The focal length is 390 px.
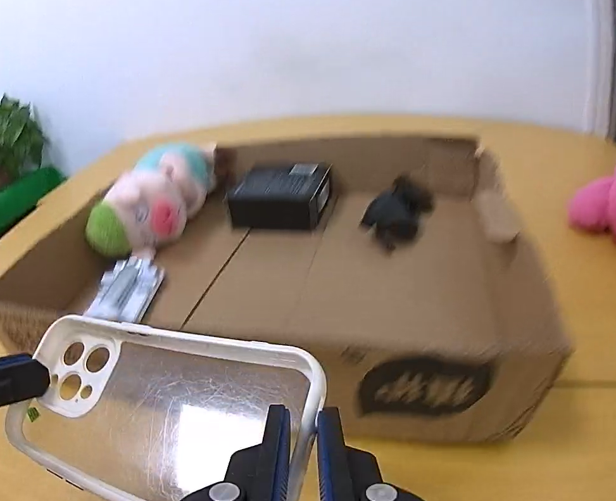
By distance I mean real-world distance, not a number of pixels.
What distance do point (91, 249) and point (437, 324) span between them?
14.76 inches

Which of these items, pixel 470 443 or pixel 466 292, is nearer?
pixel 470 443

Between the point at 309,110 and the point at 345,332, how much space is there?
78.7 centimetres

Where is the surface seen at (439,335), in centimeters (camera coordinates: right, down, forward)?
(9.9, 6.1, 27.5)

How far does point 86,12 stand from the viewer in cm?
86.1

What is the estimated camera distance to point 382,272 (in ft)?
1.138

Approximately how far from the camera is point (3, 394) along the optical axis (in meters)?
0.125

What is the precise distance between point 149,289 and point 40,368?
0.200 metres

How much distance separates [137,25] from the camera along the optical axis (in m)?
0.879

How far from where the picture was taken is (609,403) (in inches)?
7.91

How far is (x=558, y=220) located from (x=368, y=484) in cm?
46.0

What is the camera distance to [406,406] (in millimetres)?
185

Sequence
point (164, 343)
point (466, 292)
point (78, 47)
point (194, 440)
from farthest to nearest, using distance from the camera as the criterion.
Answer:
point (78, 47), point (466, 292), point (164, 343), point (194, 440)

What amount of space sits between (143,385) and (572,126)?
3.496ft

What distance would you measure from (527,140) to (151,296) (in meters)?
0.746

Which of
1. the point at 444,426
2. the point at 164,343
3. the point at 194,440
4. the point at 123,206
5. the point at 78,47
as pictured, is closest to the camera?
the point at 194,440

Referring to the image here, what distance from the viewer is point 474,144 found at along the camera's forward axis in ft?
1.395

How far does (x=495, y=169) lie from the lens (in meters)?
0.354

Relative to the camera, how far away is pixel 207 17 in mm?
852

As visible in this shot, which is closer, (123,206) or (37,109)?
(123,206)

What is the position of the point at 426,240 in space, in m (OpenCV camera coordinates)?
(0.120, -0.012, 0.384)

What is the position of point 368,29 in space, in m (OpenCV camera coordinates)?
(0.140, -0.530, 0.811)
